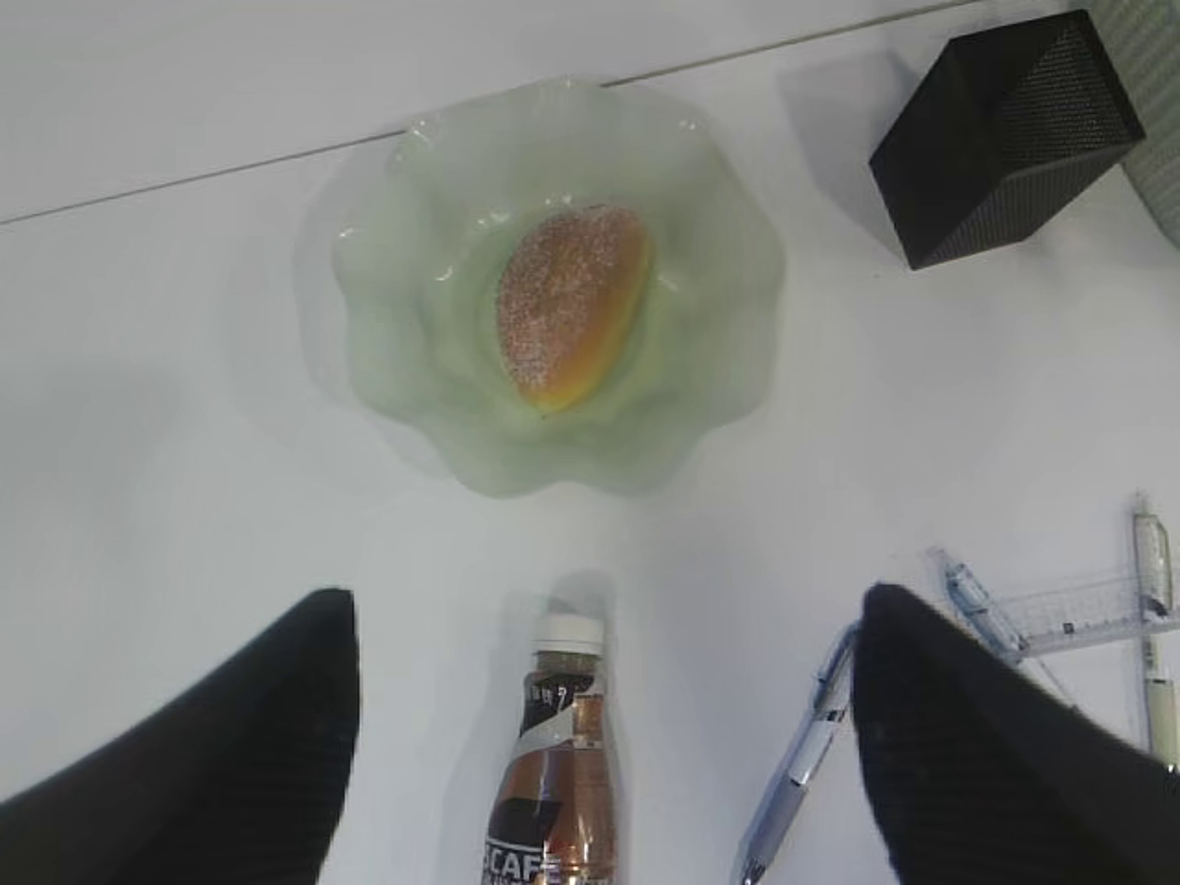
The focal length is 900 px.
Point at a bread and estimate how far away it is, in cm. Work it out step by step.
Pixel: (576, 275)
Edges: (531, 401), (600, 204)
Span in pixels = sqrt((600 - 531)**2 + (401 - 204)**2) = 209 px
True span ~ 10.4 cm
Depth = focal length * true span / span in pixels = 900 * 10.4 / 209 = 44.8 cm
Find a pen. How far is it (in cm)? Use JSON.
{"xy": [834, 692], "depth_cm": 44.4}
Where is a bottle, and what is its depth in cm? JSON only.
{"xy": [550, 828], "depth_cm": 37.8}
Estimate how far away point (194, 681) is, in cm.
43.6
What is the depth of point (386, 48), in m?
0.526
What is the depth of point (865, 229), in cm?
51.6
